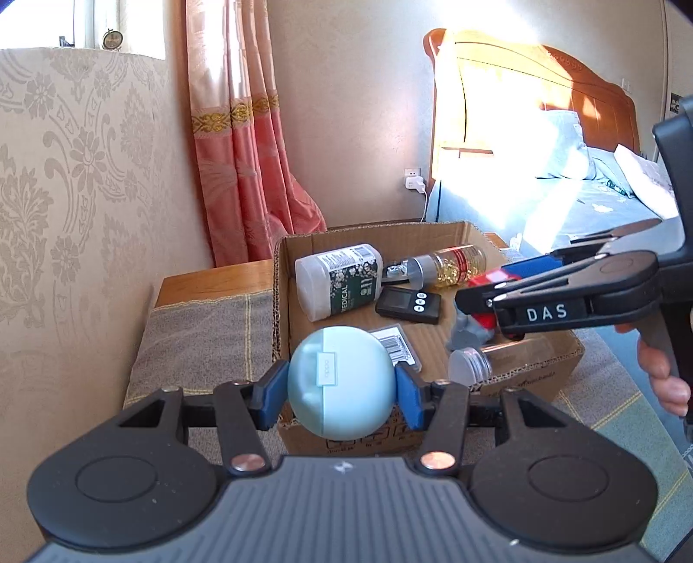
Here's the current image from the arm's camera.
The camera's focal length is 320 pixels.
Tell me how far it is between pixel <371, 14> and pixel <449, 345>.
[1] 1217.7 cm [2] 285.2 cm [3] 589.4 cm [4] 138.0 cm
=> 4
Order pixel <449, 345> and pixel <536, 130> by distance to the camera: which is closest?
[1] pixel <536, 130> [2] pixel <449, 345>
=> 2
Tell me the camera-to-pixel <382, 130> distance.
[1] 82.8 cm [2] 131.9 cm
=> 2
